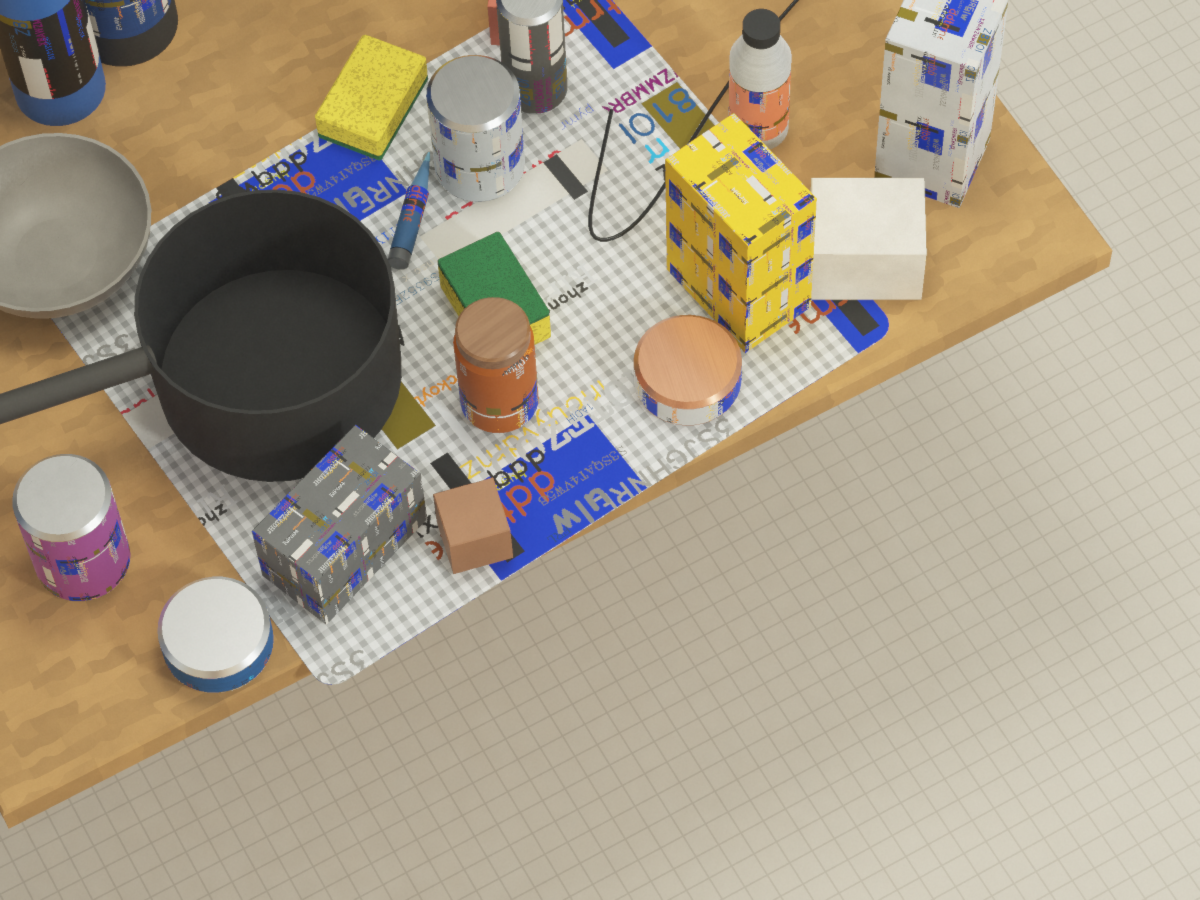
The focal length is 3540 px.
Along the camera's viewing axis, the box at [739, 232] is 267 cm out.
The depth of the point at [908, 101] is 277 cm.
The depth of the point at [1136, 51] exceeds that of the can at [476, 127] by 88 cm.
The depth of the point at [454, 267] is 280 cm.
From the viewpoint of this photo, the bottle at [761, 77] is 281 cm away.
When the point at [226, 200] and the point at [962, 383] are compared by distance to the camera, the closer is the point at [226, 200].
